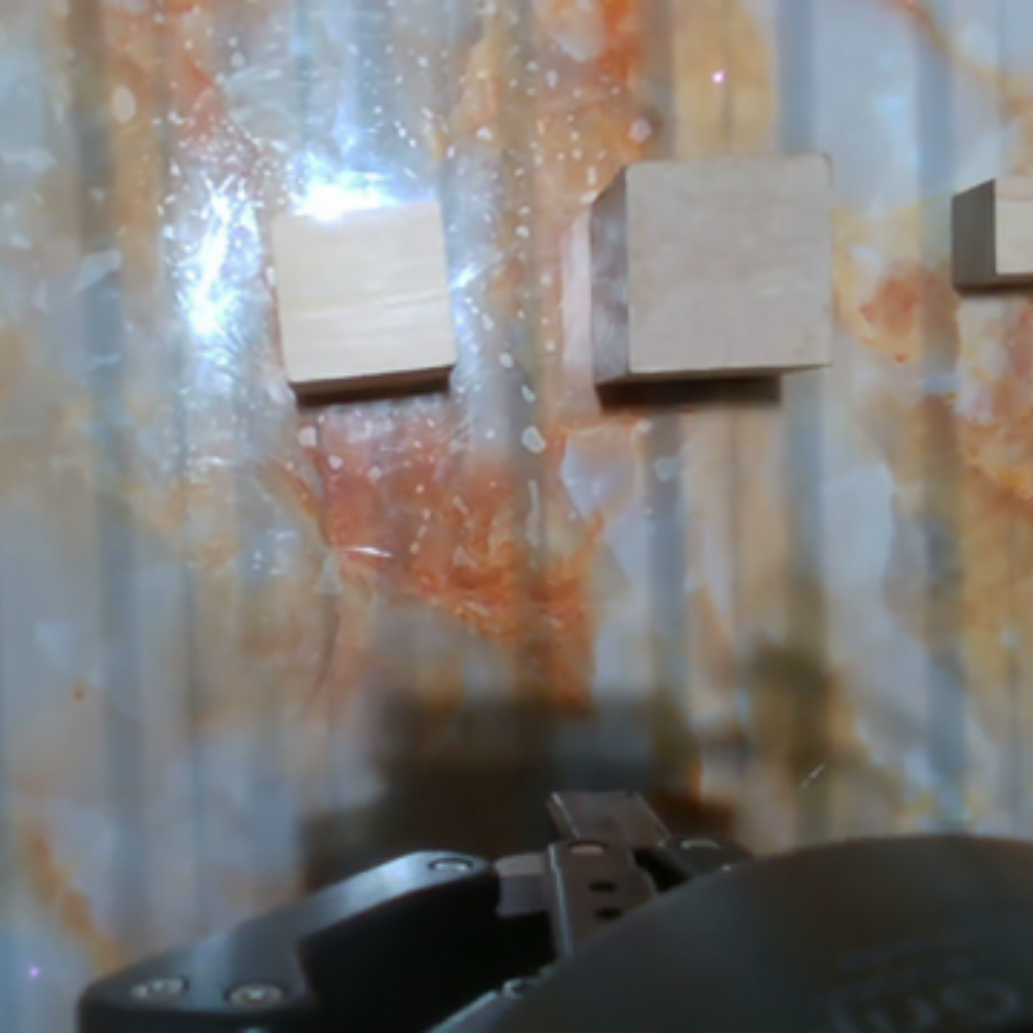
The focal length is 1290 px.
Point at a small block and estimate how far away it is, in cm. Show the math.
Position in the image: (357, 262)
Edge pixels: (355, 213), (372, 390)
Size in pixels = √((372 - 355)² + (390 - 213)²) = 178 px
Real size ≈ 5.1 cm
Depth = focal length × real size / size in pixels = 1290 × 5.1 / 178 = 37.0 cm
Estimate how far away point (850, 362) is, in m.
0.425
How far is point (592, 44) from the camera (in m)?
0.418
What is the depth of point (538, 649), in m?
0.428
